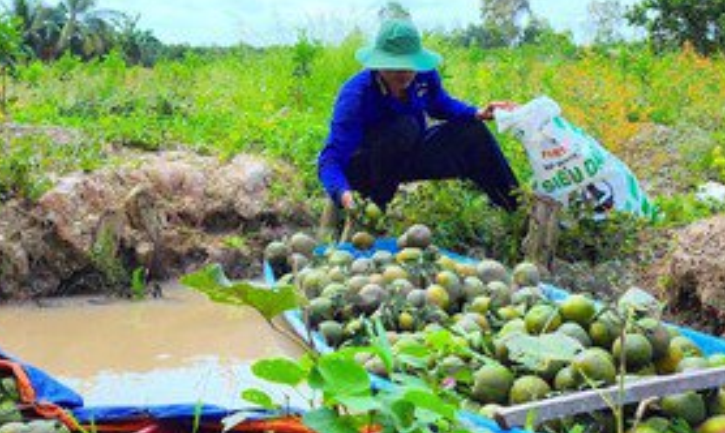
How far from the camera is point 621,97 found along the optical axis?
10748mm

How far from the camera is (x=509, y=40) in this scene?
2500 centimetres

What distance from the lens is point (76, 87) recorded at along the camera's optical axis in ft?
47.0

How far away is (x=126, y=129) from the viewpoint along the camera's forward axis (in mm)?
10064

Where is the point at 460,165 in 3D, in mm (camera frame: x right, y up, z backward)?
(623, 324, -7319)

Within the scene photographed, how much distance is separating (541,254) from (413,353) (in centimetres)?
504

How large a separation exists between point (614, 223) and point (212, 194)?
9.83 ft

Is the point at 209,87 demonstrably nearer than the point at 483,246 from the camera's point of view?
No

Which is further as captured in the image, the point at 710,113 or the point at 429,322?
the point at 710,113

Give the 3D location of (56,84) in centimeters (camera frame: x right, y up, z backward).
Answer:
(-393, 169, -1462)

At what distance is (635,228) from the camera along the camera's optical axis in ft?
24.4

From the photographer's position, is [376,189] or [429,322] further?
[376,189]

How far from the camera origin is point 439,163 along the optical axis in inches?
288

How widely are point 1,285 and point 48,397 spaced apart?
3.32 meters

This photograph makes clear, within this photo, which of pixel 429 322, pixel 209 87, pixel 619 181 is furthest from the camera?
pixel 209 87

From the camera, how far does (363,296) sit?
506cm

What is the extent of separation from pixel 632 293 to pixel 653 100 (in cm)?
847

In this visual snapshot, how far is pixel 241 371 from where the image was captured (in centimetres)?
608

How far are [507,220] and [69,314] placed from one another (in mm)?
2899

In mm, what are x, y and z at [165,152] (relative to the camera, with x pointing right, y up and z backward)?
(-1655, 537, -9601)

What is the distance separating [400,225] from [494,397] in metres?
3.80

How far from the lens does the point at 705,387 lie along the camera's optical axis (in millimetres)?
3865

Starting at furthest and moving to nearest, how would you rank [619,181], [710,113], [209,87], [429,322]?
[209,87]
[710,113]
[619,181]
[429,322]
